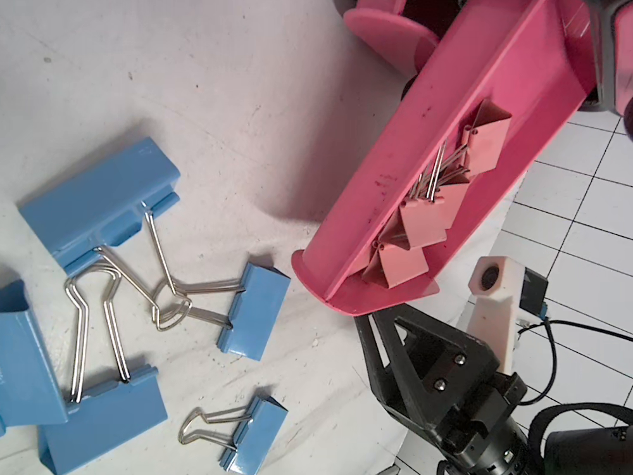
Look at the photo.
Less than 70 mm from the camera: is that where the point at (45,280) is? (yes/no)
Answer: No.
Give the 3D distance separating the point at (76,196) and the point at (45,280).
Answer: The distance of the point at (76,196) from the point at (45,280) is about 34 mm.
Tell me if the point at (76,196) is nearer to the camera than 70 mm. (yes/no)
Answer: No.
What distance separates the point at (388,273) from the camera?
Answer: From the viewpoint of this photo, the point at (388,273) is 264 mm away.
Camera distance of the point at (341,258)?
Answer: Along the camera's viewing axis, the point at (341,258) is 214 mm out.
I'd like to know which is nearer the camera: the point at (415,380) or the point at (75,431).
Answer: Between the point at (415,380) and the point at (75,431), the lens is nearest to the point at (75,431).
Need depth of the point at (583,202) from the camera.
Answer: Along the camera's viewing axis, the point at (583,202) is 793 mm out.
